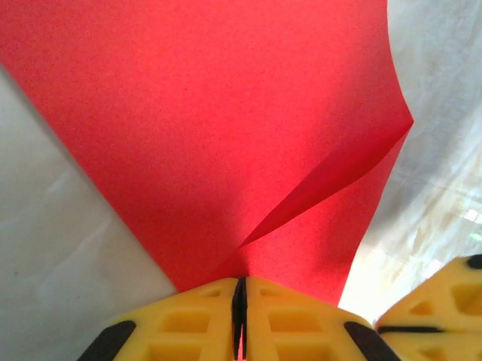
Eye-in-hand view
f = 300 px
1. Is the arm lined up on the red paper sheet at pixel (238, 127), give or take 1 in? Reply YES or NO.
NO.
